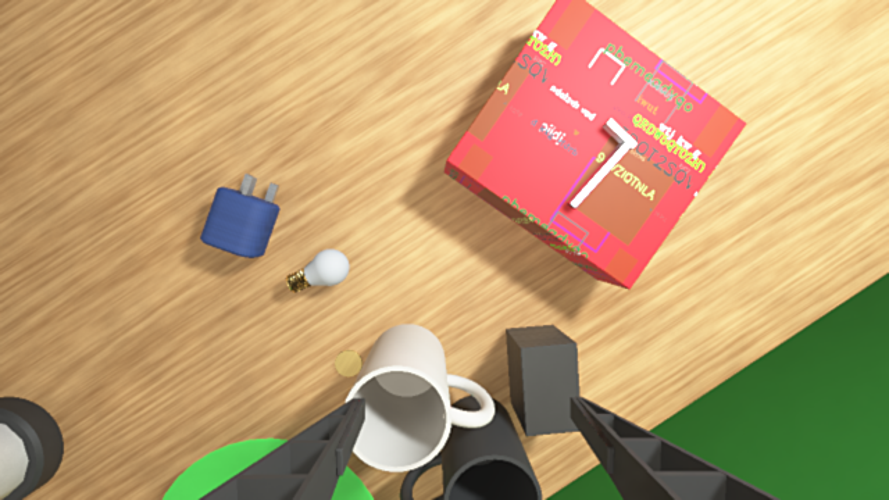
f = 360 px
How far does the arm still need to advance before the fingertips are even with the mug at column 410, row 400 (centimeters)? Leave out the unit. 16.8
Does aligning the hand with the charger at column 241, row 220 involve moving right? no
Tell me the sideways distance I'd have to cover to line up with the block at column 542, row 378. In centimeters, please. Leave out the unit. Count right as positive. +6.6
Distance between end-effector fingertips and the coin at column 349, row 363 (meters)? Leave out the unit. 0.207
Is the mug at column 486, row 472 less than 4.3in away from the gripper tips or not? no
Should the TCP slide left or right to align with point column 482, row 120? right
